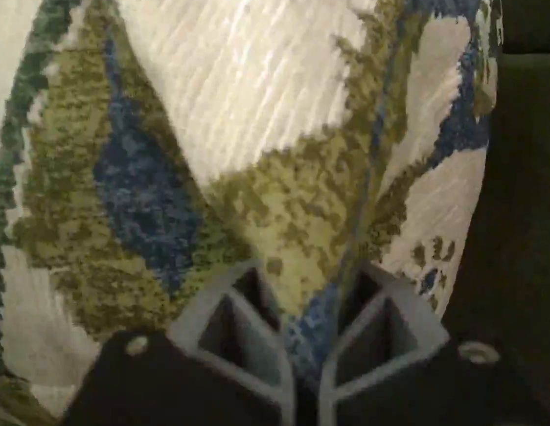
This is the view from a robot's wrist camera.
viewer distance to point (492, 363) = 3.0 inches.
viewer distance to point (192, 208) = 4.5 inches.
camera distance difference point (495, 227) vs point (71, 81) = 6.4 inches.
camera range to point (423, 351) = 3.1 inches.
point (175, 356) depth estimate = 3.2 inches.
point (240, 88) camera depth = 3.5 inches.
